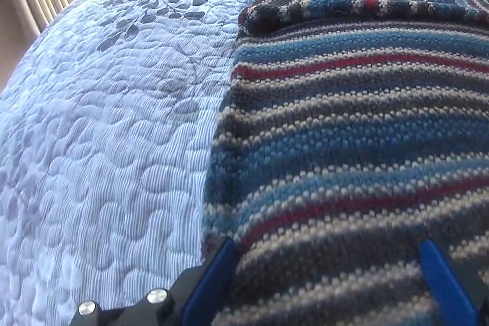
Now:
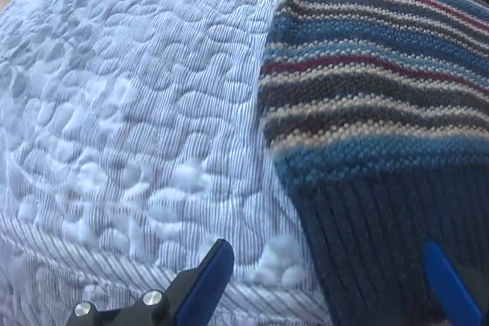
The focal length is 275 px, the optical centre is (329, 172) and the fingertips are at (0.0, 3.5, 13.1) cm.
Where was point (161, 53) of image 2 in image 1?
[97, 219]
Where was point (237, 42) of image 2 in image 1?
[175, 189]
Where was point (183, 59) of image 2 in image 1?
[119, 225]
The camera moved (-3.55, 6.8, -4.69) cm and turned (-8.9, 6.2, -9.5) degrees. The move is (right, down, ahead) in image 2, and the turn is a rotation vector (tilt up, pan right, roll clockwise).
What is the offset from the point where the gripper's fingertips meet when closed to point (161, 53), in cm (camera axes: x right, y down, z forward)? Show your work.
In image 1: (97, 219)
Lens distortion: too large to triangulate
Depth ≈ 15.1 cm
Right of the camera ≈ -11.5 cm
Down from the camera ≈ -8.2 cm
From the fingertips = (right, down, depth) - fingertips = (-11.5, -8.2, 15.1) - (0.0, 3.5, 13.1) = (-11.5, -11.7, 2.0) cm
Between the fingers? no
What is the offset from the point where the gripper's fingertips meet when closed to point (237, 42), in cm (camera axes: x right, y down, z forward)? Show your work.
In image 1: (175, 189)
Lens distortion: large, but it mostly cancels out here
Without the rotation = (175, 189) rotated by (8.9, -6.2, 9.5) degrees = (134, 116)
Parallax in x = 134 - 237 = -103 px
Pixels from centre = 134 - 329 = -195 px
Depth = (focal length × move right - pixels from centre × move ahead) / parallax = (275 × (-3.55) - (-195) × (-4.69)) / (-103) = (-976.25 - 914.55) / (-103) = -1890.8 / (-103) = 18.4 cm
Right of the camera ≈ -6.9 cm
Down from the camera ≈ -9.9 cm
From the fingertips = (right, down, depth) - fingertips = (-6.9, -9.9, 18.4) - (0.0, 3.5, 13.1) = (-6.9, -13.4, 5.3) cm
Between the fingers? no
